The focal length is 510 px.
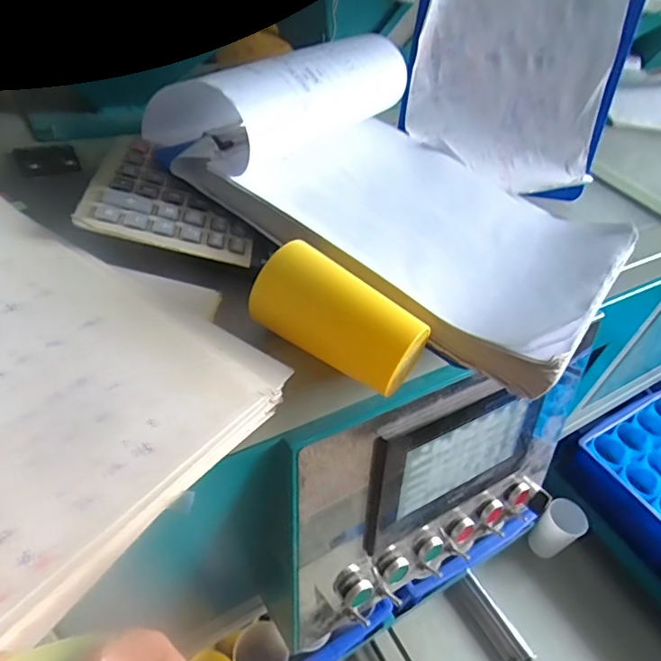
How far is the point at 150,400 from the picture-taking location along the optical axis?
268mm

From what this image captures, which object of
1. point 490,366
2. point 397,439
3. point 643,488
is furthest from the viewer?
point 643,488

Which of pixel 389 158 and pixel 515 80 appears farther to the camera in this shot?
pixel 515 80

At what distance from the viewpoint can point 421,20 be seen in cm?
49.6

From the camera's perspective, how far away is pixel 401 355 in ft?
0.993

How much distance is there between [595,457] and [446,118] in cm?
63.6

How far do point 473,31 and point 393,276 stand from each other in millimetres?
317

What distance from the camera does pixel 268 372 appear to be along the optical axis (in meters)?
0.298

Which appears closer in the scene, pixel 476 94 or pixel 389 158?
pixel 389 158

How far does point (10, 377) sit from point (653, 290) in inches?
26.86

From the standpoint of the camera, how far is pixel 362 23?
1.894ft

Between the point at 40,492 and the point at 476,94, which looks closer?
the point at 40,492

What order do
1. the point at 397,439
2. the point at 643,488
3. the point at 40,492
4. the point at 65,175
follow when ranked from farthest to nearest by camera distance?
1. the point at 643,488
2. the point at 65,175
3. the point at 397,439
4. the point at 40,492

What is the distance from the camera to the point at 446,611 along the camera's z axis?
0.795 metres

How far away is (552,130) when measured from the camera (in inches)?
22.03

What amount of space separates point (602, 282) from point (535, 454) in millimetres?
265

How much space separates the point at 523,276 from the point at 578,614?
720 mm

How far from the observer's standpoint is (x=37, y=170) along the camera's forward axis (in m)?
0.455

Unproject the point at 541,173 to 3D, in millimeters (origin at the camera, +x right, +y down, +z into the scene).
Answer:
(232, -172, 563)

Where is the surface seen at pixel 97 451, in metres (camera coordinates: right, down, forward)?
(-0.110, 0.057, 0.242)

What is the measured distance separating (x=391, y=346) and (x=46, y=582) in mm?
201

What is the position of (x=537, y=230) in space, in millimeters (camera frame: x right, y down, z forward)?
(180, -87, 446)

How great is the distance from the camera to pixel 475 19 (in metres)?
0.505
